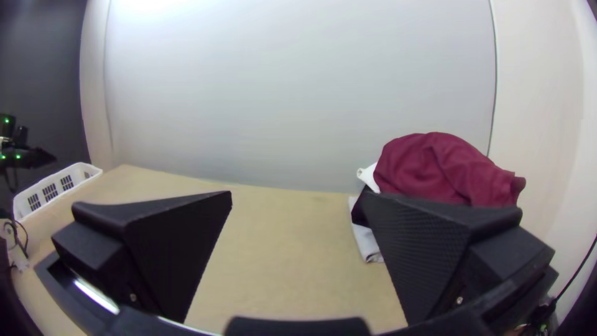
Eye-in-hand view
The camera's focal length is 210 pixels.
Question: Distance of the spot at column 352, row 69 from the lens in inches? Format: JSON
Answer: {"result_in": 23.2}

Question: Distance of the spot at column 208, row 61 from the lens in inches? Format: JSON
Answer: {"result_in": 26.4}

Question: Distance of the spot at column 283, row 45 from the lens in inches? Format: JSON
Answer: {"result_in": 24.0}

